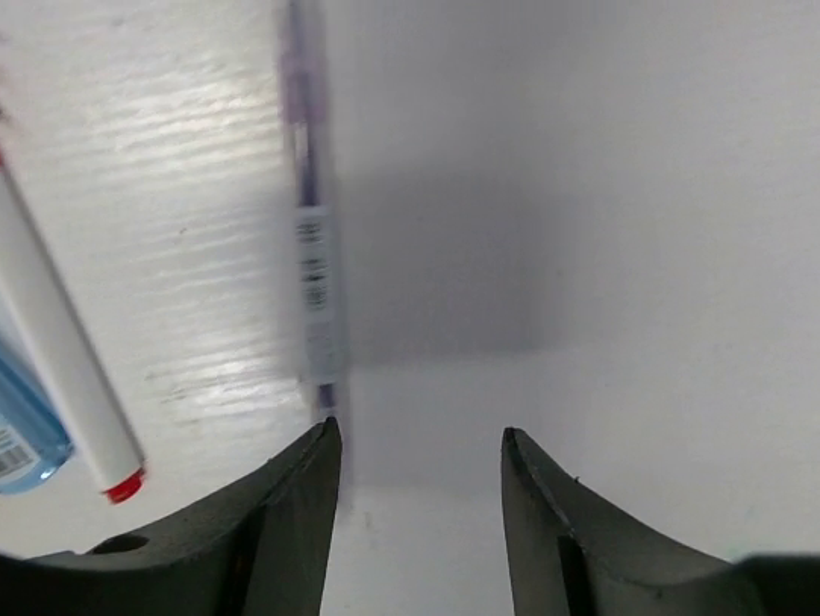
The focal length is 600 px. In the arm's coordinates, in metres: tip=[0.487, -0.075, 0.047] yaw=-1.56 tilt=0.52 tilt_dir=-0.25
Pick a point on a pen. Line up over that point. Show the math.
Pen: pixel (300, 69)
Spot straight below the gripper: (410, 388)
Gap right in the image ≈ -0.025 m
Gap up in the image ≈ 0.086 m
Image right, in the arm's axes = (cos(yaw), sin(yaw)) = (cos(-1.56), sin(-1.56)) = (0.011, -1.000)
Image up, in the arm's axes = (-sin(yaw), cos(yaw)) = (1.000, 0.011)
Move = gap right × image right + gap up × image up = -0.025 × (0.011, -1.000) + 0.086 × (1.000, 0.011) = (0.086, 0.026) m
Goal = tip + move = (0.487, -0.075) + (0.086, 0.026) = (0.573, -0.049) m
Length of the move = √(0.086² + 0.026²) = 0.090 m
Already lined up (within 0.02 m)? 0.090 ≥ 0.02, so no
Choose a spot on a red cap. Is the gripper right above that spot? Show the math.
Red cap: pixel (118, 493)
Spot straight below the gripper: (410, 388)
Gap right in the image ≈ -0.085 m
Gap up in the image ≈ -0.026 m
Image right, in the arm's axes = (cos(yaw), sin(yaw)) = (cos(-1.56), sin(-1.56)) = (0.011, -1.000)
Image up, in the arm's axes = (-sin(yaw), cos(yaw)) = (1.000, 0.011)
Move = gap right × image right + gap up × image up = -0.085 × (0.011, -1.000) + (-0.026) × (1.000, 0.011) = (-0.027, 0.085) m
Goal = tip + move = (0.487, -0.075) + (-0.027, 0.085) = (0.460, 0.010) m
Length of the move = √((-0.027)² + 0.085²) = 0.089 m
Lined up (within 0.02 m)? 0.089 ≥ 0.02, so no
